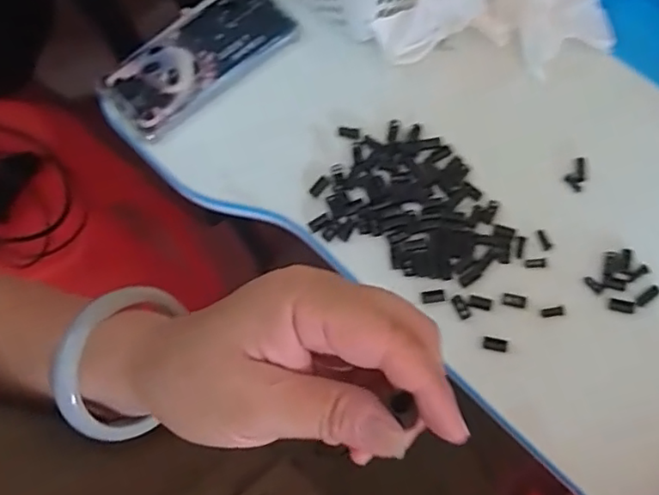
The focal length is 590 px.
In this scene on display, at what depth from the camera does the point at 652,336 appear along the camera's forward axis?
15.73 inches

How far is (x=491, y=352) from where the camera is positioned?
40.7cm

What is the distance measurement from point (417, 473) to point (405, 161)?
254mm

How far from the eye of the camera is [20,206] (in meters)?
0.715

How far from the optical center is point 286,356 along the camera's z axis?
0.697 ft

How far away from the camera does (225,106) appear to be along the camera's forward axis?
1.711ft

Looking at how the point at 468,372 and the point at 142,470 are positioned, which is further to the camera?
the point at 468,372

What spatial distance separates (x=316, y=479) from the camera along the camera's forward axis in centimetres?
40.9

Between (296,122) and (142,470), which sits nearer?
(142,470)

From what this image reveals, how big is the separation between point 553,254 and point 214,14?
1.185ft

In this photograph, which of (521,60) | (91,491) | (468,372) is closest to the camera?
(91,491)

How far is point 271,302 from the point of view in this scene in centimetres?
21.2

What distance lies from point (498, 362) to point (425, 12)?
0.287m

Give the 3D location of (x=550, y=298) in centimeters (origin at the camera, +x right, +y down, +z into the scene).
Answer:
(16.5, 3.9, 41.6)

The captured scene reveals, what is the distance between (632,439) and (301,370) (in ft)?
0.975

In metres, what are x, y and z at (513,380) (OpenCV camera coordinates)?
(0.132, 0.095, 0.399)

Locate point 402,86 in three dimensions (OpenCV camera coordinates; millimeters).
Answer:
(64, -133, 495)

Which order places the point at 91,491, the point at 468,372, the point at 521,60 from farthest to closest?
the point at 521,60 → the point at 468,372 → the point at 91,491

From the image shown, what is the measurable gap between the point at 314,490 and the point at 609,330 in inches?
9.40

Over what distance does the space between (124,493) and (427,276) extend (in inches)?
9.87

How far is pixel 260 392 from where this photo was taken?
0.668ft

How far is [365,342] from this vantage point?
0.651 feet

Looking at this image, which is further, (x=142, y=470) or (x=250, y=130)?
(x=250, y=130)
